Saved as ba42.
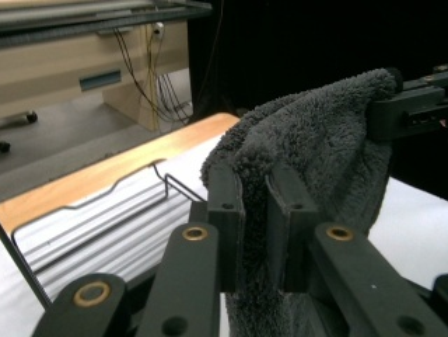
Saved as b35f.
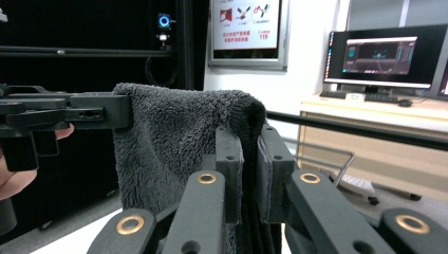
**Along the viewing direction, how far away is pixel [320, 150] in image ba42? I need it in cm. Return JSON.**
{"estimate_cm": 14.3}

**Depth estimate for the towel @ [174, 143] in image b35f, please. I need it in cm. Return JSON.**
{"estimate_cm": 14.5}

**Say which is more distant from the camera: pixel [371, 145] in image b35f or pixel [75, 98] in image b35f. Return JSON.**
{"estimate": "pixel [371, 145] in image b35f"}

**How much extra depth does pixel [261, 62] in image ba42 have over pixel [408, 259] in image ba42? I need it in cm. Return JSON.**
{"estimate_cm": 89.7}

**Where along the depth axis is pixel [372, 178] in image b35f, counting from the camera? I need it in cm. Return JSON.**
{"estimate_cm": 129.6}

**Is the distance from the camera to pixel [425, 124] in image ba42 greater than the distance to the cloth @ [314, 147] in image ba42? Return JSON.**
{"estimate": true}

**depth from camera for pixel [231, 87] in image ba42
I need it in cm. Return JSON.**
{"estimate_cm": 146.0}

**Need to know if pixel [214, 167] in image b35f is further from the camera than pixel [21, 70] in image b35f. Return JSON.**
{"estimate": false}

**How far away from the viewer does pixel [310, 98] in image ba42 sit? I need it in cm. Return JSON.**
{"estimate_cm": 14.2}

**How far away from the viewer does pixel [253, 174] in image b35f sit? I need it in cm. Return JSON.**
{"estimate_cm": 9.6}

